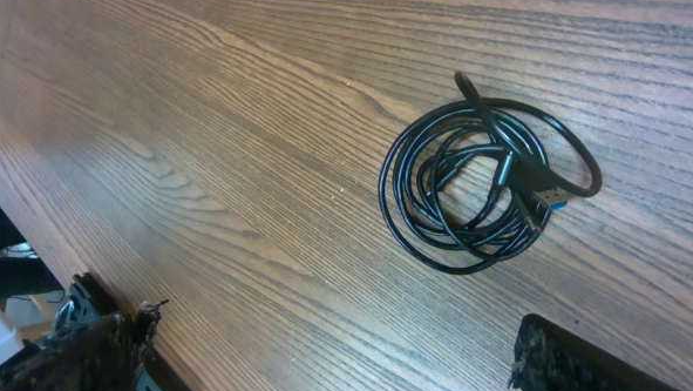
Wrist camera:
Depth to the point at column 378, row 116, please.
Around 30.3 cm.
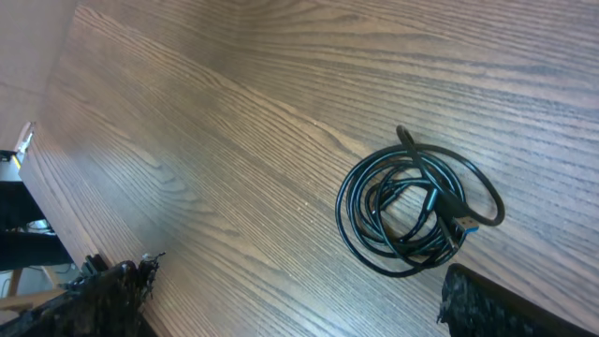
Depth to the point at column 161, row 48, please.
Around 49.0 cm.
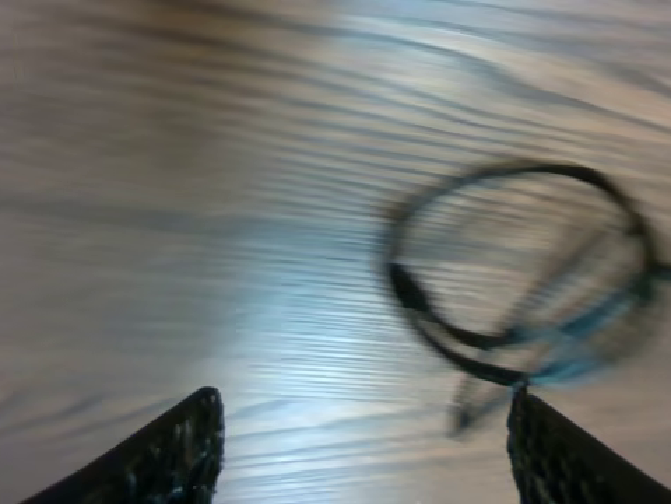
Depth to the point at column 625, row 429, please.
Around 24.3 cm.
